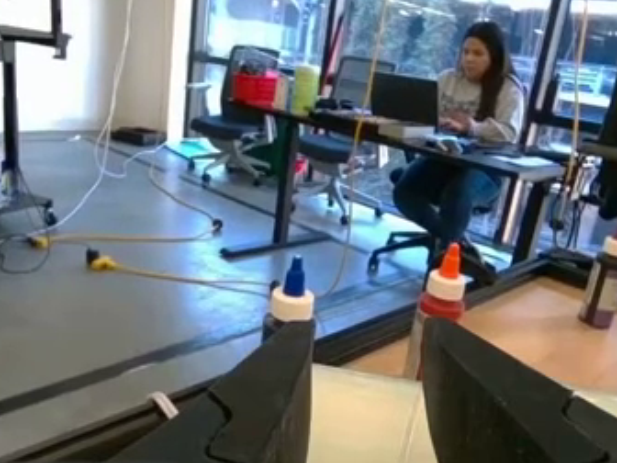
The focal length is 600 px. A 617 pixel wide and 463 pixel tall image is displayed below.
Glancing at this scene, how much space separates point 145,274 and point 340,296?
93.8 centimetres

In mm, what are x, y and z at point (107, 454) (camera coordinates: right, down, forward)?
(-120, 133, 349)

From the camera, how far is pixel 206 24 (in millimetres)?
5025

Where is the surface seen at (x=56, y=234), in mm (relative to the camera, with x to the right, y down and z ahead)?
(-1356, 16, 3165)

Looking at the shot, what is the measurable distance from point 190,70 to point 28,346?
355.3 cm

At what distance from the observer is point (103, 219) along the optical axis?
3476 mm

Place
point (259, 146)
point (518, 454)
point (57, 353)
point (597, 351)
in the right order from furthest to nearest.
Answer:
point (259, 146) > point (57, 353) > point (597, 351) > point (518, 454)

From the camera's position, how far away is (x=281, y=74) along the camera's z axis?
9.195ft

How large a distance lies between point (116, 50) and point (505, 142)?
12.126 feet

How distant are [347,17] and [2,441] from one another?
346.0 centimetres

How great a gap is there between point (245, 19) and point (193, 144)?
112.7 centimetres

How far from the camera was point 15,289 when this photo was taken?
2508mm

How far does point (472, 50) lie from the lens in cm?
283.9

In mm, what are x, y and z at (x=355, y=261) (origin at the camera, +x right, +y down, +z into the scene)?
(261, 172, 3346)

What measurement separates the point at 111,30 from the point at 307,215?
2.498 meters

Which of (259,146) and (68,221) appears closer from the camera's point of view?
(68,221)

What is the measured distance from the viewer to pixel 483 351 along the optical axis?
8.8 centimetres

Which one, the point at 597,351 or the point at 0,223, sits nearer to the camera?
the point at 597,351

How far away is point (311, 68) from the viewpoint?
259.5 cm

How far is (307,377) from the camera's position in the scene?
0.293 feet

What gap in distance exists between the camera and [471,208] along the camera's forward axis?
2.650 metres

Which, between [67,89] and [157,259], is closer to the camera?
[157,259]

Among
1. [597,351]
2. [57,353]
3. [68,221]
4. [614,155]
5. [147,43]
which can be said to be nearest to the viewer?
[597,351]
